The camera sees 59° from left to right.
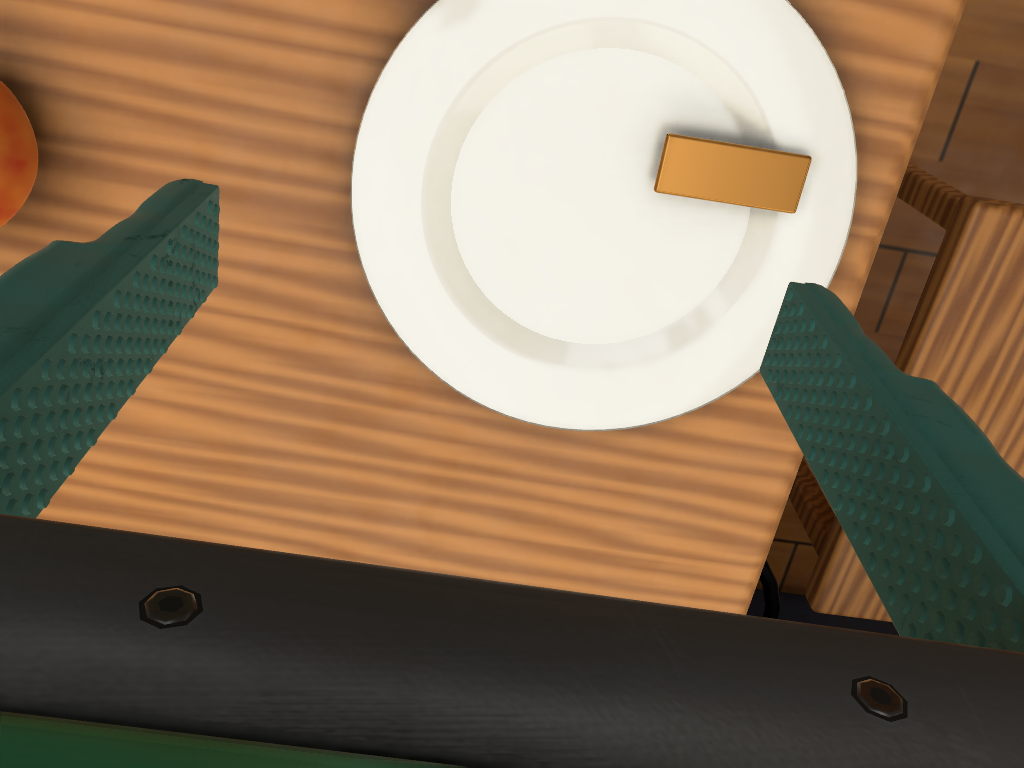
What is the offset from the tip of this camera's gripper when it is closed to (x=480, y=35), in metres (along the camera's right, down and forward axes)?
(-0.013, -0.142, 0.220)

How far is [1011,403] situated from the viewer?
858 mm

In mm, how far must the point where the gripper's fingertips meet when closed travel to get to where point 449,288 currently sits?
283

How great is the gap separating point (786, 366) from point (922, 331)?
2.315ft

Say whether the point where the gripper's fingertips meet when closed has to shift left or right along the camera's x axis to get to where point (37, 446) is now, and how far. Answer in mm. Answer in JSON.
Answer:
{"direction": "left", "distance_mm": 63}

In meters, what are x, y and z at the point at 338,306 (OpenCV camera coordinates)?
(-0.097, -0.043, 0.504)

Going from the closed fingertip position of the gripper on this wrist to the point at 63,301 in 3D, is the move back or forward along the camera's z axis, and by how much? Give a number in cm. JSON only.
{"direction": "back", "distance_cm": 7.2}

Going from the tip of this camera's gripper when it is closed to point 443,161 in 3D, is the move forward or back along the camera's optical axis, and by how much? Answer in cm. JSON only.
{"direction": "forward", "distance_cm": 25.2}

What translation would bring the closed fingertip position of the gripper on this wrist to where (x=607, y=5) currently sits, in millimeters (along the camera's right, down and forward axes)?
(47, -154, 215)

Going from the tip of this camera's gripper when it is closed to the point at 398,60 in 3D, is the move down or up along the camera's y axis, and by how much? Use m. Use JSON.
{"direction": "up", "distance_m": 0.132}

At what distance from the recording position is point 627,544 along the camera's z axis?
579 mm

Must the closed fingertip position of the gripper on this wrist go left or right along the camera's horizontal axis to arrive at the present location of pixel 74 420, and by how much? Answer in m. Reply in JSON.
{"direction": "left", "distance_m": 0.064}

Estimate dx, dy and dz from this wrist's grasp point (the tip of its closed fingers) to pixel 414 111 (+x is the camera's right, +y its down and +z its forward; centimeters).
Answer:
(-4.6, -11.1, 23.6)

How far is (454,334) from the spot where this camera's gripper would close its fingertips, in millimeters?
292

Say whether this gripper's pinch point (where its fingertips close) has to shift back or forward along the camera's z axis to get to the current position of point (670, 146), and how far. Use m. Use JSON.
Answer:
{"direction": "forward", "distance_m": 0.238}

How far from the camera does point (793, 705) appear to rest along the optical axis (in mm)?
73

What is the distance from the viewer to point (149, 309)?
16.0 centimetres

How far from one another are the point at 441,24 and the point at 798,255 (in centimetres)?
21.8

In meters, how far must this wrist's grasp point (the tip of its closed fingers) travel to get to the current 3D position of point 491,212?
0.28
